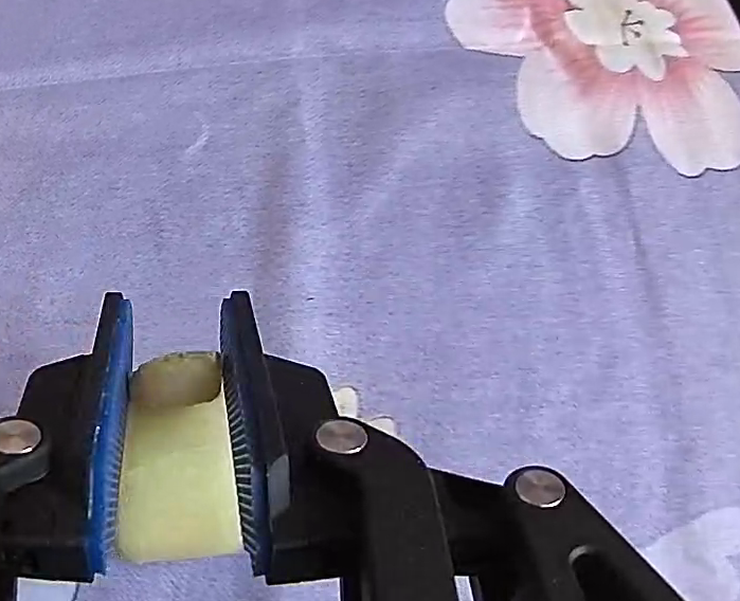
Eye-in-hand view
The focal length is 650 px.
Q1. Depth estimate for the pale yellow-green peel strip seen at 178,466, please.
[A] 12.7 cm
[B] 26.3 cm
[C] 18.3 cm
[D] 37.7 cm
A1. [A]

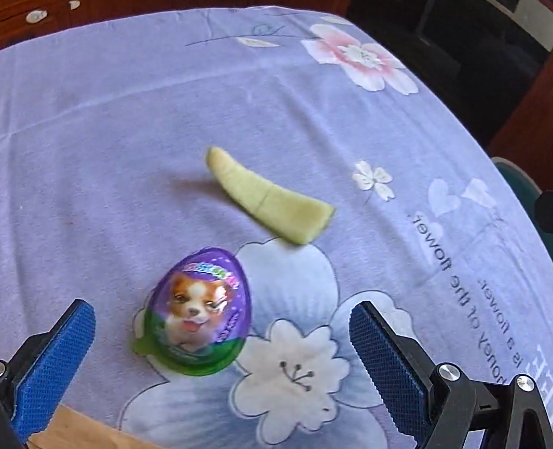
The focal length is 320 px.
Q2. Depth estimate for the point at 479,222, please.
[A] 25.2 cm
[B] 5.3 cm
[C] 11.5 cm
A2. [A]

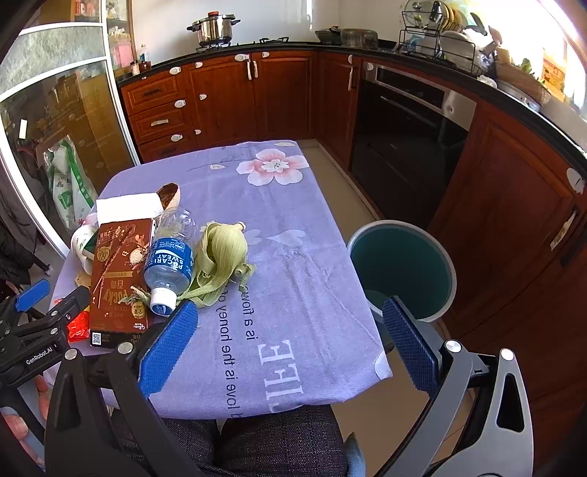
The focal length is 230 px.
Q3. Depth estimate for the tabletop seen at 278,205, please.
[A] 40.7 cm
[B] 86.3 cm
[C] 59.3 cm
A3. [A]

